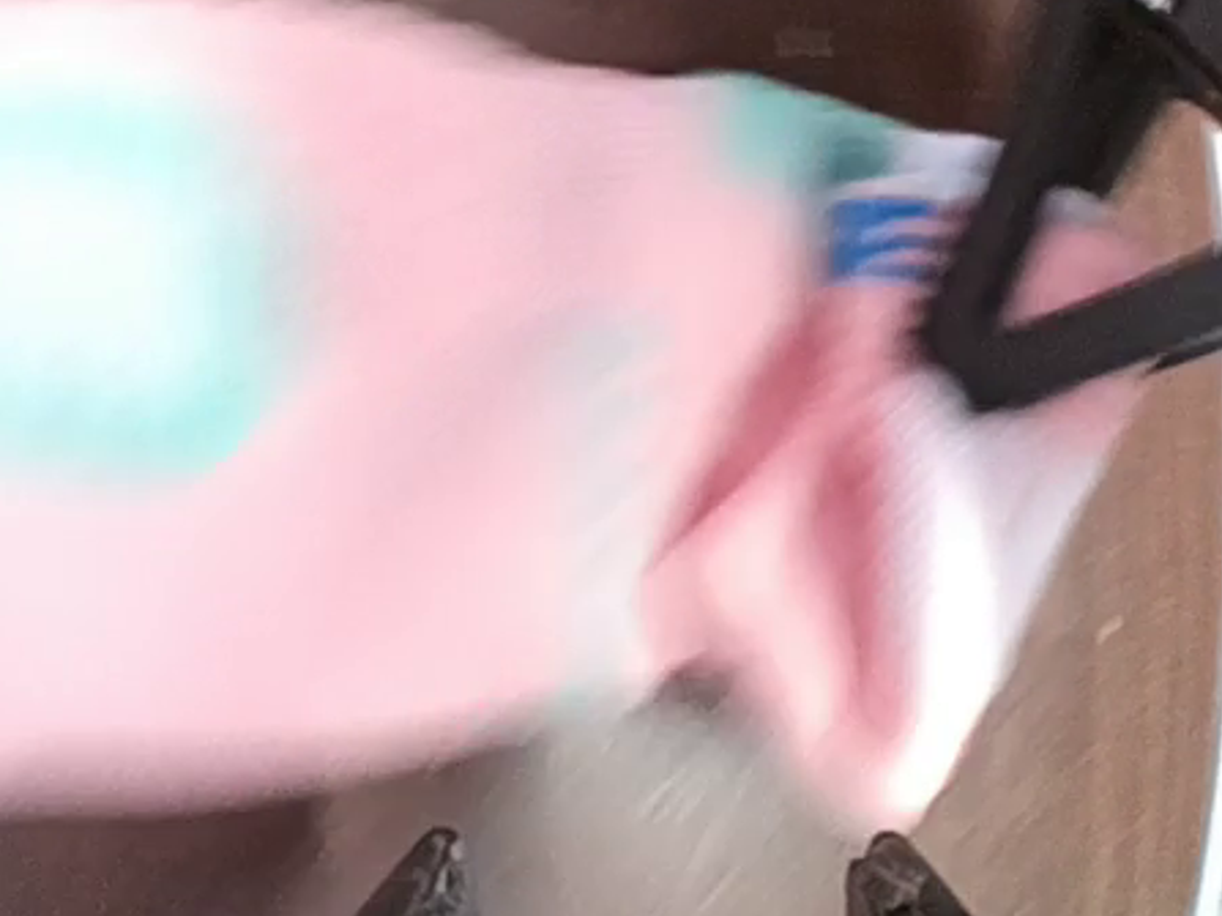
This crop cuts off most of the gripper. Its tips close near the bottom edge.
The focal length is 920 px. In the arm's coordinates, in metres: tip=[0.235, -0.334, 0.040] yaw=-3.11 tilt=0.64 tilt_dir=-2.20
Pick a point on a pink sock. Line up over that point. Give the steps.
Pink sock: at (299, 389)
Where the gripper would land: (563, 780)
Error right in the picture ≈ -0.037 m
Error up in the picture ≈ 0.055 m
Picture right, in the arm's axes = (cos(yaw), sin(yaw)) = (cos(-3.11), sin(-3.11)) = (-1.000, -0.032)
Picture up, in the arm's axes = (-sin(yaw), cos(yaw)) = (0.032, -1.000)
Move = error right × picture right + error up × picture up = -0.037 × (-1.000, -0.032) + 0.055 × (0.032, -1.000) = (0.039, -0.054) m
Goal = tip + move = (0.235, -0.334) + (0.039, -0.054) = (0.274, -0.388) m
Length of the move = √(0.039² + (-0.054)²) = 0.067 m
Already lined up (within 0.02 m)? 0.067 ≥ 0.02, so no
